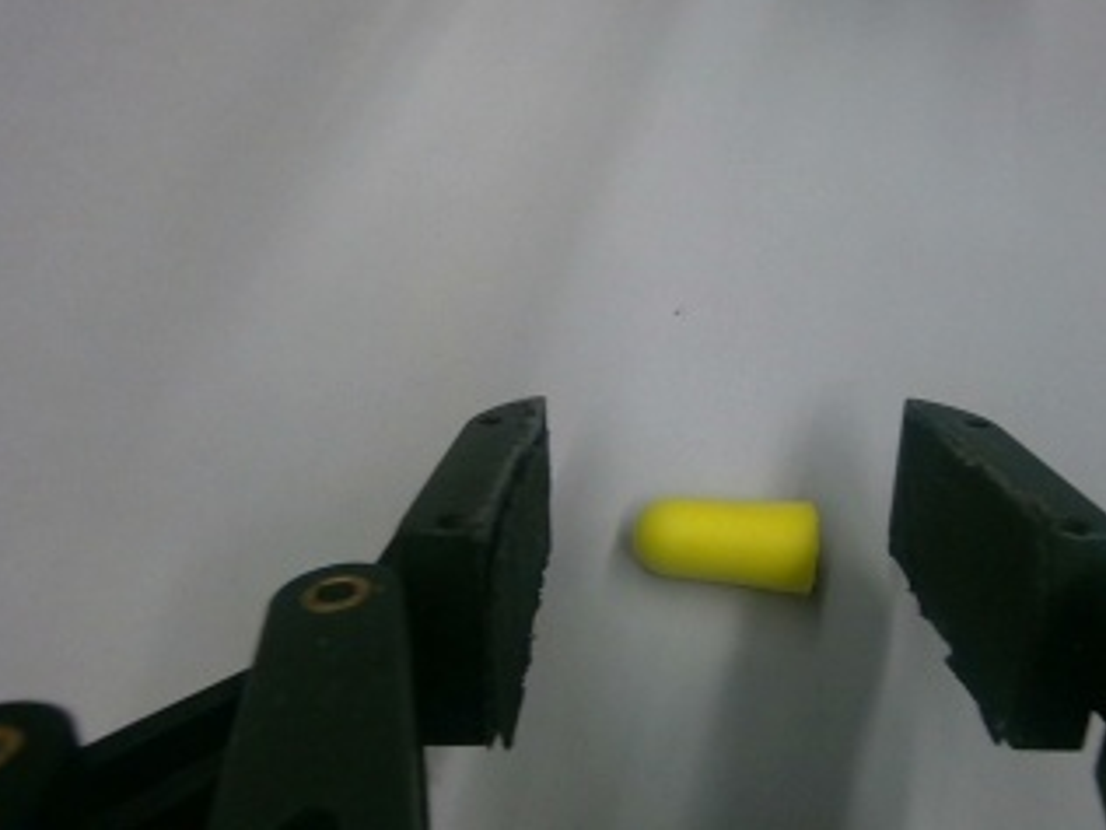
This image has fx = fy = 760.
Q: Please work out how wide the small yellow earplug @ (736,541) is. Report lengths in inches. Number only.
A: 0.4
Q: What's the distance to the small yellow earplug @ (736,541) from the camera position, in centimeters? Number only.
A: 10.2
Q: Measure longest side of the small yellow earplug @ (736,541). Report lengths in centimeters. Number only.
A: 2.4
